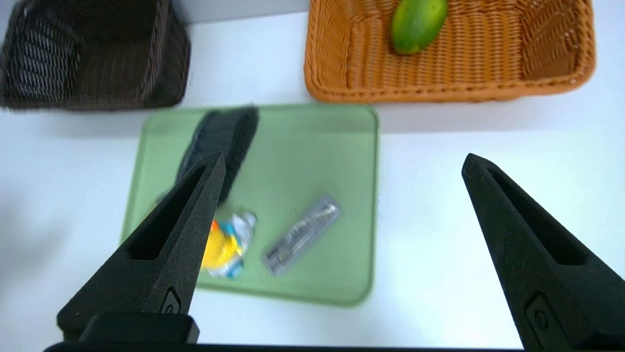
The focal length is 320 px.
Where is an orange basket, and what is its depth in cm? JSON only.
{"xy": [510, 50], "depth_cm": 40.7}
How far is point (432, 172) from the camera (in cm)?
40.5
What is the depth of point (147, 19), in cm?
52.4
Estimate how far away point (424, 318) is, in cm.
36.8
